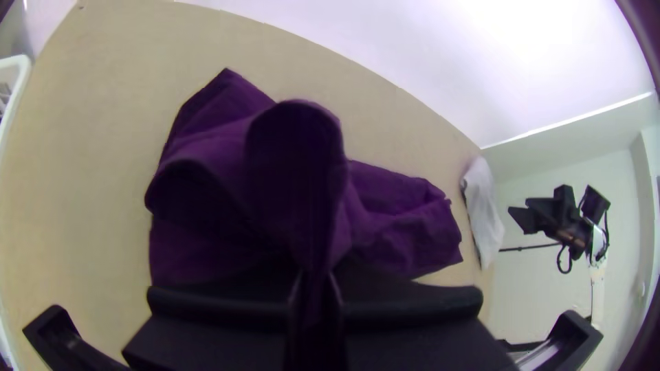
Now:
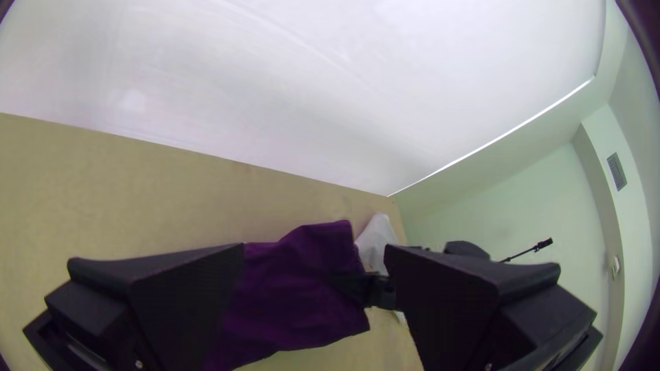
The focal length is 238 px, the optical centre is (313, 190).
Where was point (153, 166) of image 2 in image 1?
[308, 58]
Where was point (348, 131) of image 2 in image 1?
[462, 75]
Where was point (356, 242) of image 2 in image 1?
[465, 177]
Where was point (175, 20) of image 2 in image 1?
out of view
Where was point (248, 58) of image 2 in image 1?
out of view
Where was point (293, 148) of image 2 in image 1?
[411, 81]
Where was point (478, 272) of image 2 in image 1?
on the gripper
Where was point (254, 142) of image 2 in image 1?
[378, 67]
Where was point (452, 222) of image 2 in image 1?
[515, 196]
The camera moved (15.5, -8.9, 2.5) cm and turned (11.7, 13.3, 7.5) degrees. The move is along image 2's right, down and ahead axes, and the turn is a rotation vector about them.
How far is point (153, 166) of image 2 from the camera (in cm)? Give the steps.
Same point in image 1: (308, 58)
Lens distortion: too large to triangulate
Estimated depth ≈ 32.8 cm
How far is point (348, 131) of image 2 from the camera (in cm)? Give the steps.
Same point in image 1: (462, 75)
Lens distortion: too large to triangulate
Estimated depth ≈ 64.3 cm
